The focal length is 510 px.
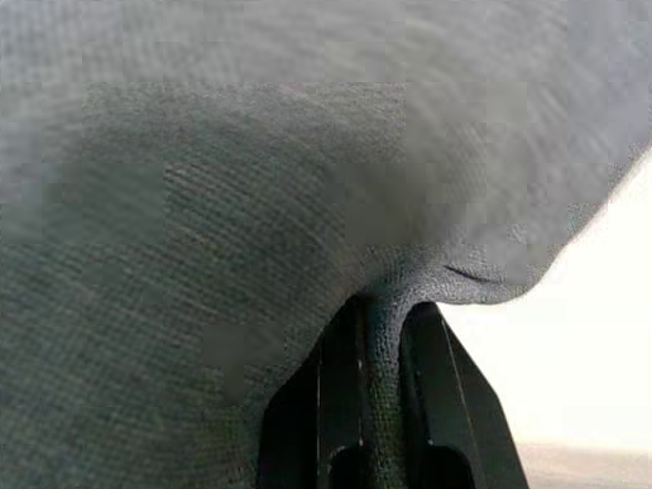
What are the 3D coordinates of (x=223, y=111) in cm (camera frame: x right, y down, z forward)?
(-1.3, -1.6, 6.2)

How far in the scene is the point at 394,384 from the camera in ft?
0.249

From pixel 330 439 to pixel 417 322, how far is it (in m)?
0.023

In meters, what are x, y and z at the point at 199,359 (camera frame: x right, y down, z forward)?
(-0.015, 0.014, 0.062)

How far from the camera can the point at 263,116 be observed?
2.47 inches

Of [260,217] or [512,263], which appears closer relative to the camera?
[260,217]

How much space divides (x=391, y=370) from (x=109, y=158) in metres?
0.048

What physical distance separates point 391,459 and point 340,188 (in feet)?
0.124

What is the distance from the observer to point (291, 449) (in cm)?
6.3

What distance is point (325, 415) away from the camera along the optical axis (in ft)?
0.213

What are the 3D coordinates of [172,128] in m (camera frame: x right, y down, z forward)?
(-0.019, -0.014, 0.061)

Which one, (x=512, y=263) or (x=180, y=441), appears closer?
(x=180, y=441)

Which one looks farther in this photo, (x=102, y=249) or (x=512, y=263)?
(x=512, y=263)

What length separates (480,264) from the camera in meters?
0.096

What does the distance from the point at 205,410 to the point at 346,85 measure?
4.5 cm

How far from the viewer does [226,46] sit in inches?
2.58

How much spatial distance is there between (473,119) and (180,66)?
0.045 meters

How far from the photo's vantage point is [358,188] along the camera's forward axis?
69 mm

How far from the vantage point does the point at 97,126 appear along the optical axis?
61 millimetres

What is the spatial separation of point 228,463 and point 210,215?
0.105 feet

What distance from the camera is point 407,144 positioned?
2.84 inches
